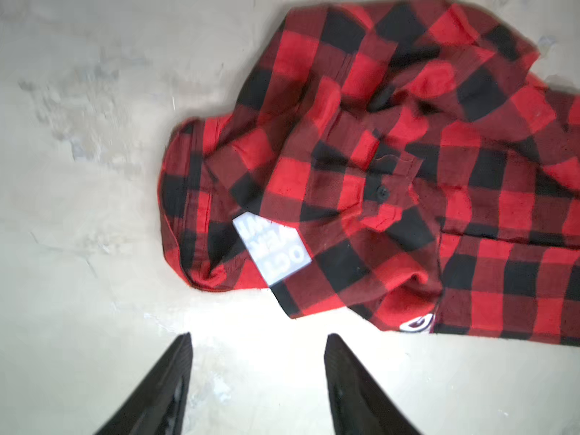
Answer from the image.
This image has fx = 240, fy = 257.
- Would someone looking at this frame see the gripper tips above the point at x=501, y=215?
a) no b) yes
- a
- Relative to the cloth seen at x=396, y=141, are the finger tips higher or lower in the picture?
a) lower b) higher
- a
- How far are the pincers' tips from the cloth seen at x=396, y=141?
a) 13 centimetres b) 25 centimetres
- b
